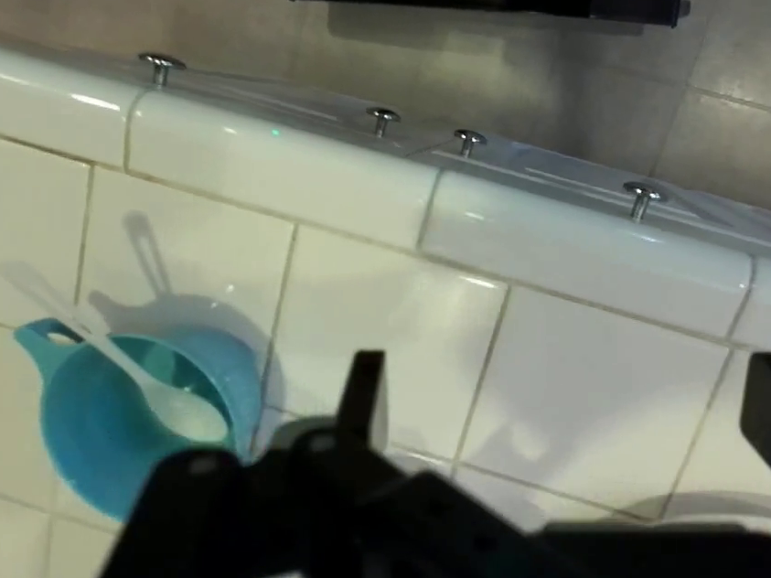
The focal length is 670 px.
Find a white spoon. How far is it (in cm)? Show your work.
Pixel: (187, 414)
Endpoints: (0, 271), (221, 440)
Size in pixels = sqrt((221 - 0)^2 + (440 - 271)^2) = 278 px
Actual size: about 15.4 cm
Distance from the camera = focal length * actual size / size in pixels = 670 * 15.4 / 278 = 37.1 cm
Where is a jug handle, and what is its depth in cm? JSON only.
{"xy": [49, 353], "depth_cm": 30.4}
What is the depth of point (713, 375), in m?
0.328
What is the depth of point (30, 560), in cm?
41.7
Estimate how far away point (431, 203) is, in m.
0.326
